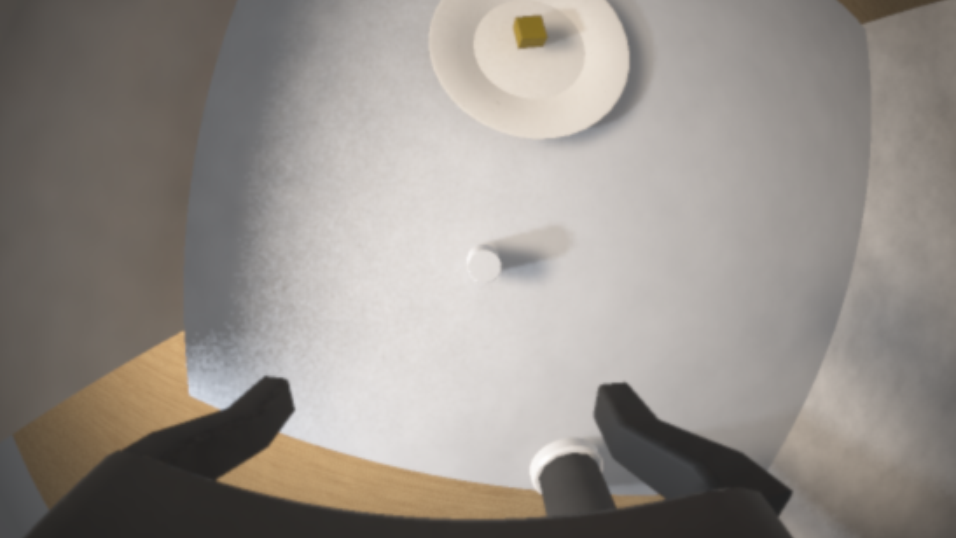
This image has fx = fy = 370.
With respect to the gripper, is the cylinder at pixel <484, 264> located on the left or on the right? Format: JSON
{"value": "right"}

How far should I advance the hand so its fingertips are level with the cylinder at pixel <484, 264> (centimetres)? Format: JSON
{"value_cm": 22.8}

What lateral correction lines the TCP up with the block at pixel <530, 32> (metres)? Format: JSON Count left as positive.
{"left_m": -0.061}

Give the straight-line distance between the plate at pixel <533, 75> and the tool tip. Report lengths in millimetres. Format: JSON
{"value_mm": 325}

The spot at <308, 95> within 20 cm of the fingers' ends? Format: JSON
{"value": false}

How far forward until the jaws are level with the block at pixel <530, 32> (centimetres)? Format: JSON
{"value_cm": 24.7}

